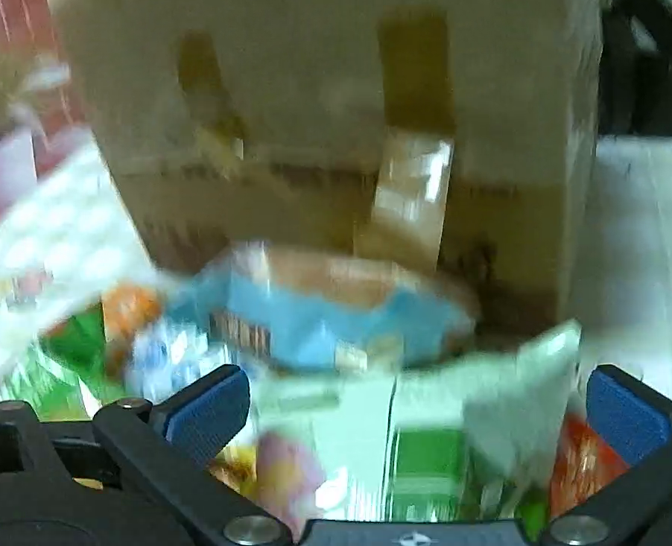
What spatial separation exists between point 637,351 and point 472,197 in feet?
0.39

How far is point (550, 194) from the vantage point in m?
0.21

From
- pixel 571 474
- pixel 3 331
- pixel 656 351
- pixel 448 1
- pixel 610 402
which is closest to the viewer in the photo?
pixel 610 402

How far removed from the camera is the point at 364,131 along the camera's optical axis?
0.756 feet

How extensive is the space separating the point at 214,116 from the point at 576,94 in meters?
0.17

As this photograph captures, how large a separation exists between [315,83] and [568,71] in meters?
0.10

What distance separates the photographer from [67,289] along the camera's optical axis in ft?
1.38

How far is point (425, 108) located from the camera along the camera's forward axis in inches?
8.29

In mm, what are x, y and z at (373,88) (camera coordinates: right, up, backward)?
(14, 74, -215)

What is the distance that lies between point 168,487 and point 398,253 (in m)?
0.15

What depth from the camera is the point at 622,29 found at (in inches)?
31.38

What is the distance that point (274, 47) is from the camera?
0.22 meters

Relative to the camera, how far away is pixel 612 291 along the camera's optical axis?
0.934 ft

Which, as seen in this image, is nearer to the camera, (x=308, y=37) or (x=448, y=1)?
(x=448, y=1)

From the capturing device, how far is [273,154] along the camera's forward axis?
264 mm

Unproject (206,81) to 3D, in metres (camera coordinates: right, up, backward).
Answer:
(-0.064, 0.090, -0.253)

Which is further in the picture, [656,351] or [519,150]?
[656,351]

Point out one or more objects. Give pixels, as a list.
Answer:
- blue bread packet [315,310]
- pale green packet [457,414]
